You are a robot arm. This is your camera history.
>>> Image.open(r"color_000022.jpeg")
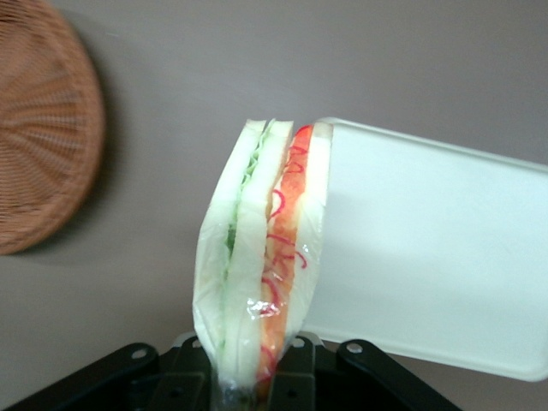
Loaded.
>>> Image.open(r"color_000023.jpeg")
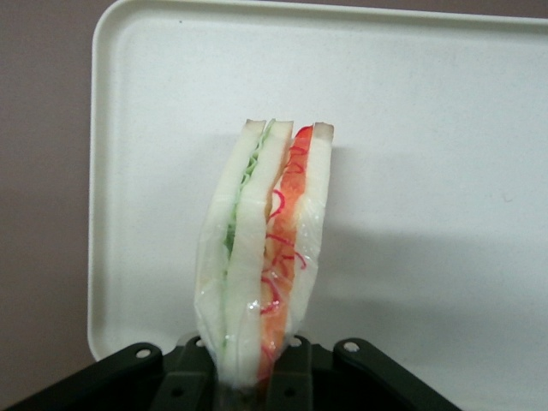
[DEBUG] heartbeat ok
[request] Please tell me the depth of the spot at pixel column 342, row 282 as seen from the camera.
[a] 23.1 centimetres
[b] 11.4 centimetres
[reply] a
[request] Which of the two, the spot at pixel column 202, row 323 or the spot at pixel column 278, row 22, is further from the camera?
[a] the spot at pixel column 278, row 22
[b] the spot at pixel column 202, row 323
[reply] a
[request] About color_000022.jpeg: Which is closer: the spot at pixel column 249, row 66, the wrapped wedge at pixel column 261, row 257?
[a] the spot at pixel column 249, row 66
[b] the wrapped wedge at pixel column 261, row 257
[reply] b
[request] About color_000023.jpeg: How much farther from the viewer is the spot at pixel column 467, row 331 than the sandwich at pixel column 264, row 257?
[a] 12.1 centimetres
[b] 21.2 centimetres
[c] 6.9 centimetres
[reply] a
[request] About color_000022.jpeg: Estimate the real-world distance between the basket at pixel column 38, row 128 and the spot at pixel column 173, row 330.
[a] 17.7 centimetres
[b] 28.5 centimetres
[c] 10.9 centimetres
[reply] b
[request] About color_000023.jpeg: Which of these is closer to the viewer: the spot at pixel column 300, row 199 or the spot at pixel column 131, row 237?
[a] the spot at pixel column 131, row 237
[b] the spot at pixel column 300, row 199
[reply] b
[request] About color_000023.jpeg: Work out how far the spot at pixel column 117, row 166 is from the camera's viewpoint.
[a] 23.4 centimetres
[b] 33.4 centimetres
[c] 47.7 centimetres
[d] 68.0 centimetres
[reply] a
